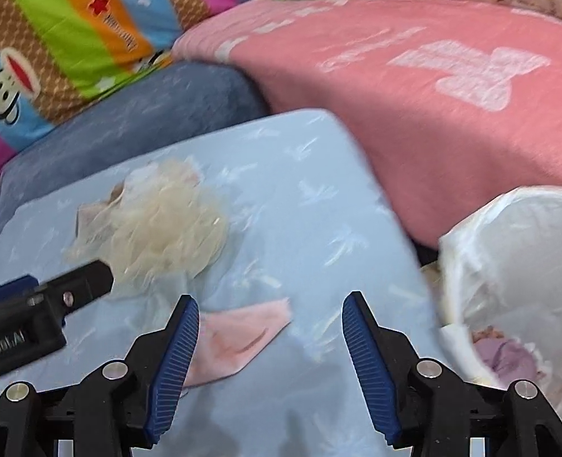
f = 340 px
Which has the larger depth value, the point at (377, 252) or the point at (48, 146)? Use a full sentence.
From the camera's viewpoint, the farther of the point at (377, 252) and the point at (48, 146) is the point at (48, 146).
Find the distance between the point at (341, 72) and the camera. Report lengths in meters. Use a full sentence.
Looking through the camera, the point at (341, 72) is about 0.510 m away.
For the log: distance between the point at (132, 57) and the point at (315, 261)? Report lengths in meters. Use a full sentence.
The point at (132, 57) and the point at (315, 261) are 0.965 m apart.
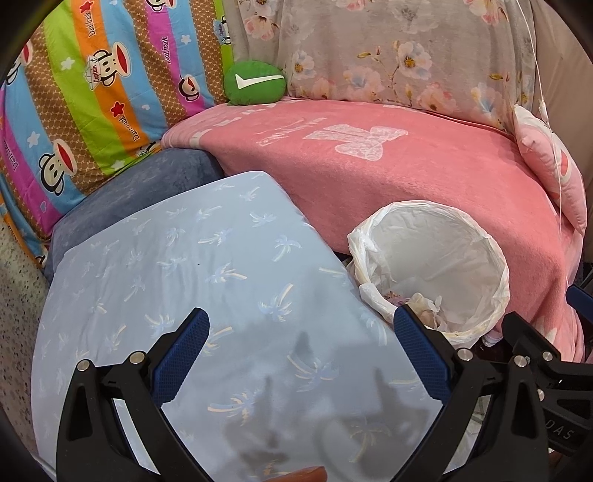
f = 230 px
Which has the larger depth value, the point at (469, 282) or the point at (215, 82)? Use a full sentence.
From the camera's viewpoint, the farther of the point at (469, 282) and the point at (215, 82) is the point at (215, 82).
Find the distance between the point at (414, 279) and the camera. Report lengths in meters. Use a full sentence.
Looking through the camera, the point at (414, 279) is about 0.451 m away.
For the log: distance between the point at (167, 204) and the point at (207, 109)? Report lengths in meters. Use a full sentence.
The point at (167, 204) and the point at (207, 109) are 0.851 m apart.
